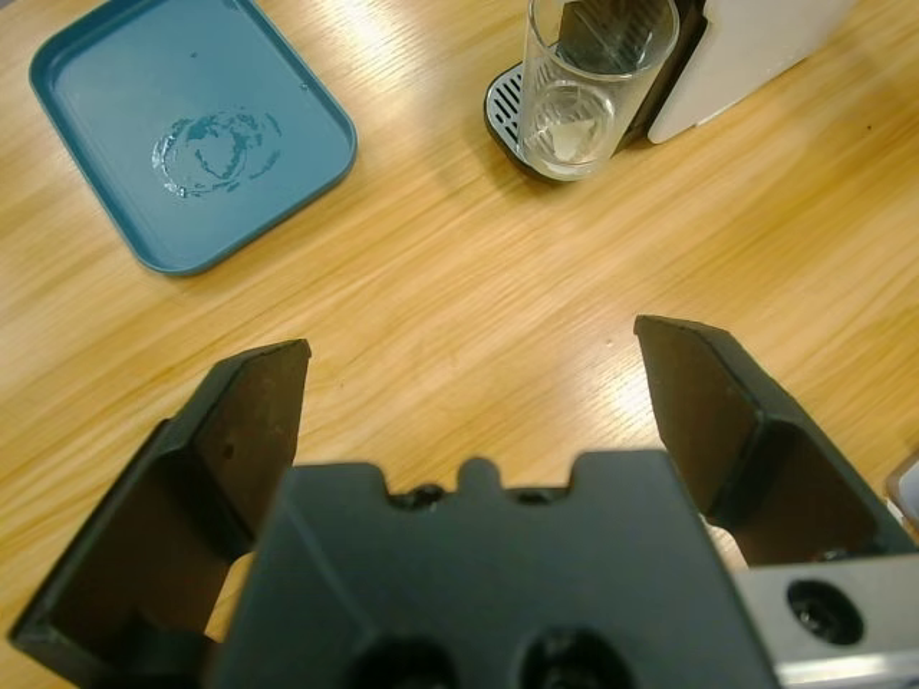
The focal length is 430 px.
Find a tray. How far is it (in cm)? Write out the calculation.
Location: (203, 132)
Edges: (89, 180), (289, 46)
Size in pixels = √((289 − 89)² + (180 − 46)²) = 241 px
True size ≈ 17.1 cm
Distance from the camera = focal length × true size / size in pixels = 430 × 17.1 / 241 = 30.5 cm
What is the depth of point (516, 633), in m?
0.04
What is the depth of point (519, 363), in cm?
28.2
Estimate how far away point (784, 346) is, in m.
0.29
